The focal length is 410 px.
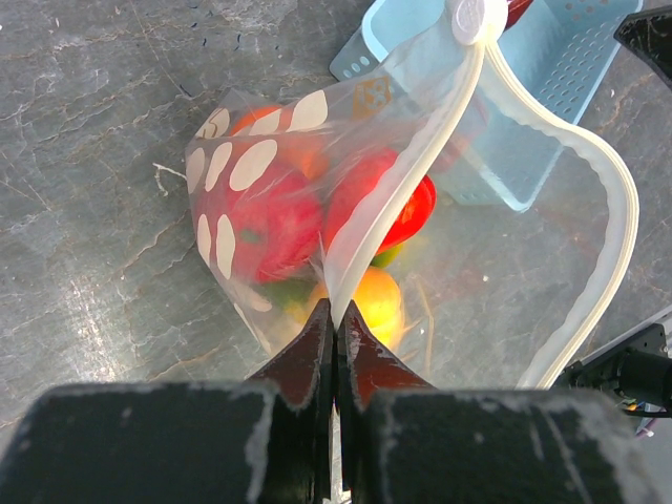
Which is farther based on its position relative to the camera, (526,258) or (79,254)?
(526,258)

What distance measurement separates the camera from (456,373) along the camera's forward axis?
43.2cm

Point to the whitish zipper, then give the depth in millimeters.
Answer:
(415, 173), 117 millimeters

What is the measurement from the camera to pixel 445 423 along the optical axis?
32 millimetres

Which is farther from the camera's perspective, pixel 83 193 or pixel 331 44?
pixel 331 44

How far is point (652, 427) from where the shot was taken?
1.955ft

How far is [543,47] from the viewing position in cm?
47.3

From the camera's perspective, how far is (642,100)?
0.567 meters

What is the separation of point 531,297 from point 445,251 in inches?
5.48

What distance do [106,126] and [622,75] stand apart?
62.0 centimetres

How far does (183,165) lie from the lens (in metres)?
0.312

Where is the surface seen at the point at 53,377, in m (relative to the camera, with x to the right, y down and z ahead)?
(-0.200, 0.087, 0.280)

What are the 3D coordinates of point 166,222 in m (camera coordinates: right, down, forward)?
(-0.133, -0.022, 0.308)

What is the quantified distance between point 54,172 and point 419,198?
24.6cm

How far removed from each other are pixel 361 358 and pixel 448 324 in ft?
1.169

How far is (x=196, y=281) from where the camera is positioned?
0.319 metres

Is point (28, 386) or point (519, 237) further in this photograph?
point (519, 237)

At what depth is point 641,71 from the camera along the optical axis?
56.4cm
